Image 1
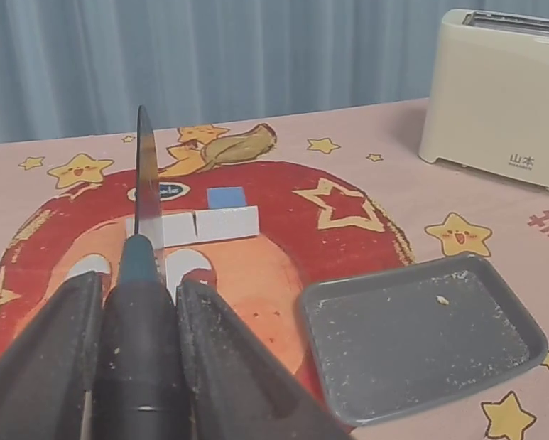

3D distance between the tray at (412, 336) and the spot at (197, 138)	35.2 cm
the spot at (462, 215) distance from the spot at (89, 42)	93.5 cm
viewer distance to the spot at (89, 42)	82.8 cm
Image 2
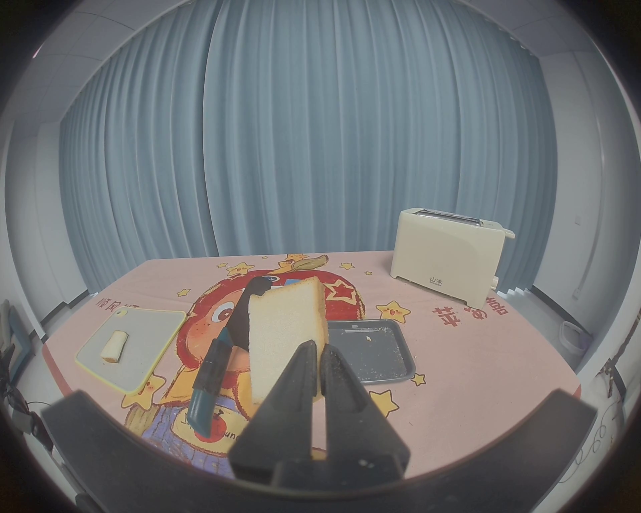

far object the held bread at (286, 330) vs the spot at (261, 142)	The spot at (261, 142)
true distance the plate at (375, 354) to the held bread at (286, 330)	17.6 cm
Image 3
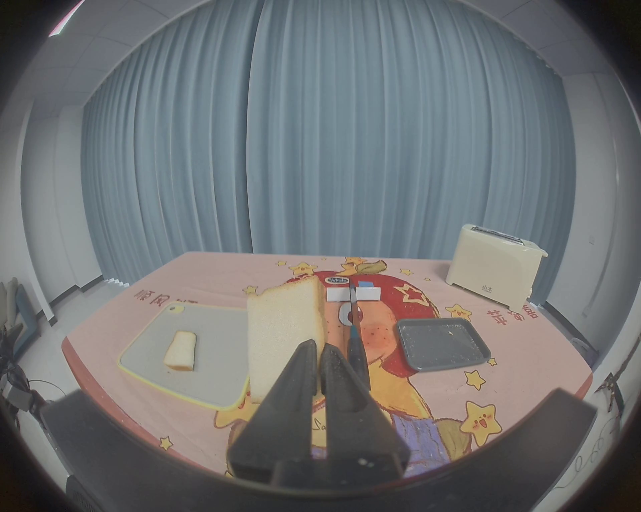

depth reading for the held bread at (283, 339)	9.4 cm
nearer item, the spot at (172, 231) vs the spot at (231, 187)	The spot at (231, 187)
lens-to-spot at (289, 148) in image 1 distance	47.5 cm
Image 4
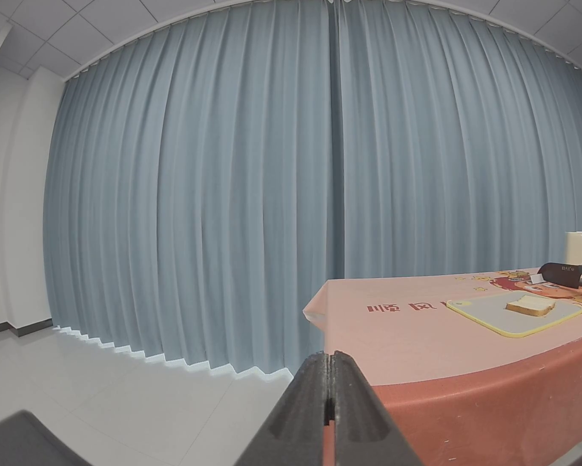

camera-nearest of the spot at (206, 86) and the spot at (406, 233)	The spot at (406, 233)
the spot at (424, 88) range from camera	114.8 cm
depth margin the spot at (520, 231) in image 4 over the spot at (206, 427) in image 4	17.1 cm
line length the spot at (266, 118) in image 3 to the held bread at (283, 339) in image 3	118.7 cm
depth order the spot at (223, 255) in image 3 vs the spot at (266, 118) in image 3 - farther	The spot at (266, 118) in image 3
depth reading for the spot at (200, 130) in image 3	85.6 cm
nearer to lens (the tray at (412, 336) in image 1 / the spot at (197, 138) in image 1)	The tray at (412, 336) in image 1
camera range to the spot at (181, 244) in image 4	139.7 cm
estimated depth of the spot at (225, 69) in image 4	136.8 cm
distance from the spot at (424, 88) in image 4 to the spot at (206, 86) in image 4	147.7 cm
